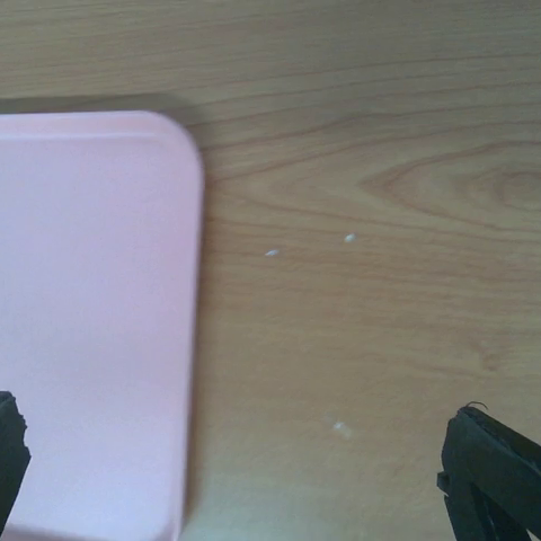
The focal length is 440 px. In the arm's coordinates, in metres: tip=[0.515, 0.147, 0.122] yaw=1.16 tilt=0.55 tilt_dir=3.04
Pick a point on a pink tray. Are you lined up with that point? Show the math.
Pink tray: at (50, 273)
Going straight down, the gripper lands at: (283, 361)
Gap right in the image ≈ -0.119 m
Gap up in the image ≈ 0.042 m
Image right, in the arm's axes = (cos(yaw), sin(yaw)) = (cos(1.16), sin(1.16)) = (0.399, 0.917)
Image up, in the arm's axes = (-sin(yaw), cos(yaw)) = (-0.917, 0.399)
Move = gap right × image right + gap up × image up = -0.119 × (0.399, 0.917) + 0.042 × (-0.917, 0.399) = (-0.086, -0.092) m
New position = tip + move = (0.515, 0.147) + (-0.086, -0.092) = (0.429, 0.055) m
Distance to move = √((-0.086)² + (-0.092)²) = 0.126 m
Lined up (within 0.02 m)? 0.126 ≥ 0.02, so no
